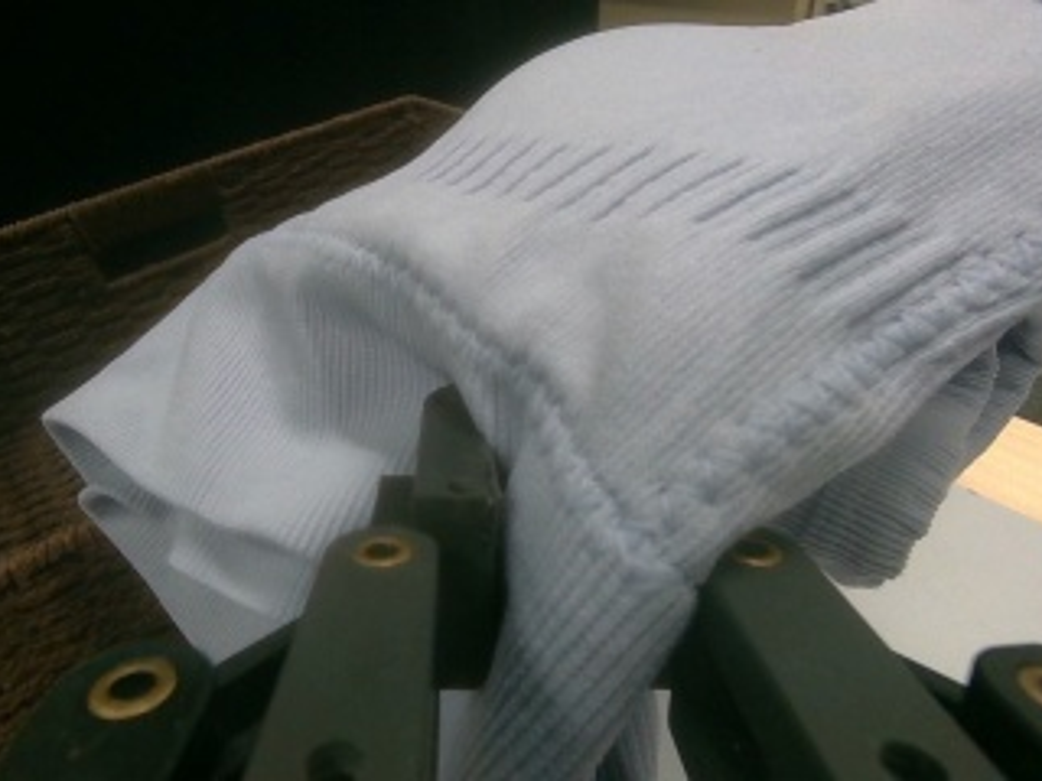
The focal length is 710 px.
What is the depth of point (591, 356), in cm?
8.2
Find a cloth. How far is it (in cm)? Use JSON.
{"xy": [721, 252], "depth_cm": 8.1}
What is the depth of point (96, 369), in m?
0.433
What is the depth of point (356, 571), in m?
0.066
